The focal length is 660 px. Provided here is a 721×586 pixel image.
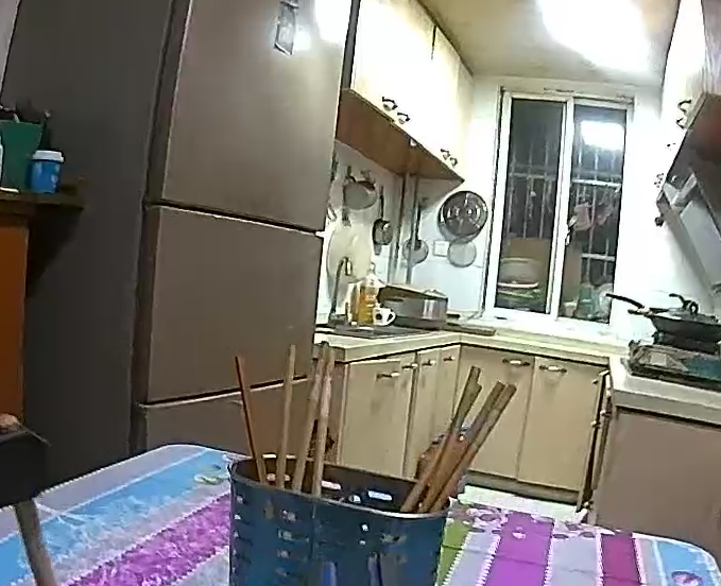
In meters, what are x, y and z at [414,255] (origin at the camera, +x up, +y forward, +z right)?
(0.223, 3.796, 0.313)

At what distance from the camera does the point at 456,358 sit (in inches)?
127.50

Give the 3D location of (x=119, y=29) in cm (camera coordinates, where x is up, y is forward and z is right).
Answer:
(53.6, 114.6, -45.8)

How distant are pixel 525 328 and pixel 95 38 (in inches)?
113.00

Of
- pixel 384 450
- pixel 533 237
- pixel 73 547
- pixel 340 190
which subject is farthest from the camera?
pixel 533 237

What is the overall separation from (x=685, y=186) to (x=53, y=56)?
2245mm

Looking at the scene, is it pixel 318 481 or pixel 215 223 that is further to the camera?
pixel 215 223

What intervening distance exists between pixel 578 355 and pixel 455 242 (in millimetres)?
1030

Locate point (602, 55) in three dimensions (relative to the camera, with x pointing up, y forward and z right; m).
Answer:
(1.274, 3.067, 1.226)

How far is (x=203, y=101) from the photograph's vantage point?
112.1 centimetres

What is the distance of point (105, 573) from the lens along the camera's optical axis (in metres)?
0.501

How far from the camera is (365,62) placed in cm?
225.5

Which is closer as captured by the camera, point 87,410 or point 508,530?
point 508,530

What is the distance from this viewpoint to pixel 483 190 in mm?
3711

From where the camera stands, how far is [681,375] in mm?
2081

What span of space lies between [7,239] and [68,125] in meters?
0.288

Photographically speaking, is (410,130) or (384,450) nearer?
(384,450)

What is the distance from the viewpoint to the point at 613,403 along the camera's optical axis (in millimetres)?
1692

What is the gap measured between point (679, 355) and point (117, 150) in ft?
6.137

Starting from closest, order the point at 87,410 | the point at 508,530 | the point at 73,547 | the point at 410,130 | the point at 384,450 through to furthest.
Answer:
1. the point at 73,547
2. the point at 508,530
3. the point at 87,410
4. the point at 384,450
5. the point at 410,130

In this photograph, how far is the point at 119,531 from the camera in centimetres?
59.4

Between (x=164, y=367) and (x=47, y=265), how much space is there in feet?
1.186

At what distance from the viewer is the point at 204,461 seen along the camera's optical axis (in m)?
0.857
